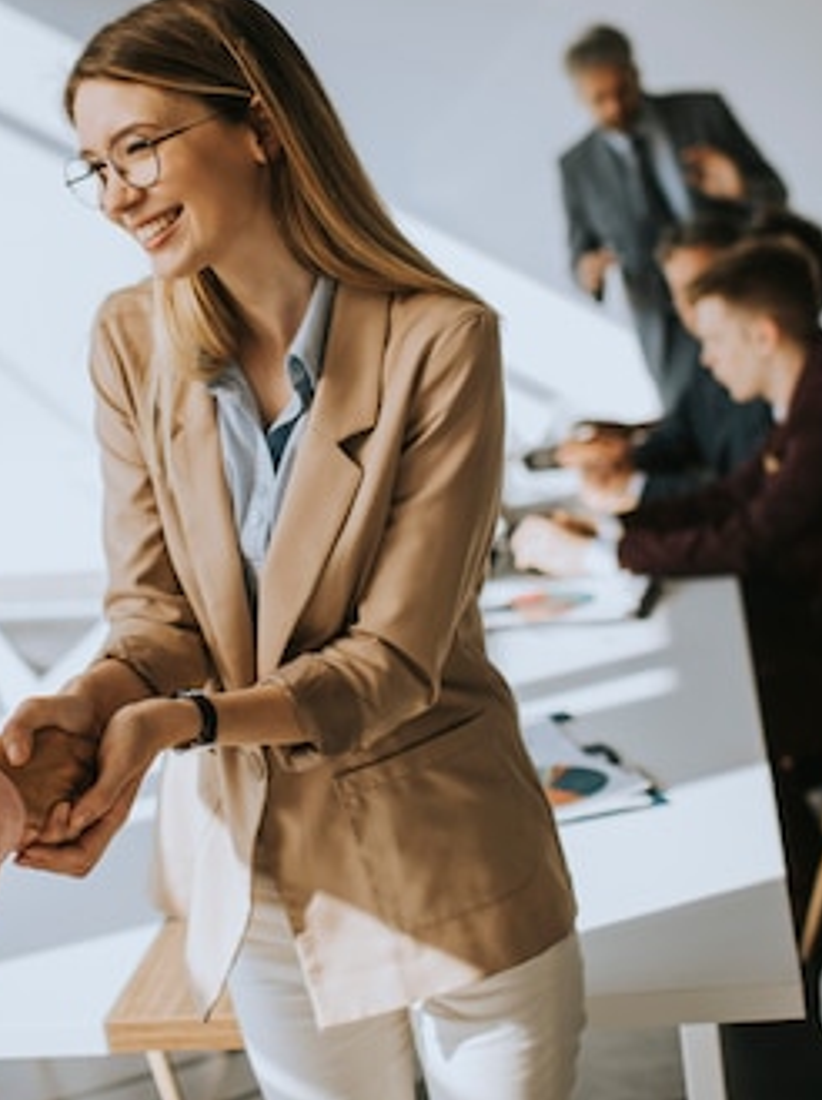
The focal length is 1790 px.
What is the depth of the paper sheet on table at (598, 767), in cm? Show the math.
Edge pixels: (565, 717), (600, 818)
Real size ≈ 15.5 cm
Apparent size = √((600 - 565)² + (818 - 717)²) = 107 px
Distance = focal length · real size / apparent size = 1790 · 15.5 / 107 = 259.3 cm
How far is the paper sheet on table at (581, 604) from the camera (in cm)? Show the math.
Edge pixels: (480, 602), (657, 597)
Real size ≈ 35.8 cm
Apparent size = √((657 - 480)² + (602 - 597)²) = 177 px
Distance = focal length · real size / apparent size = 1790 · 35.8 / 177 = 362.0 cm
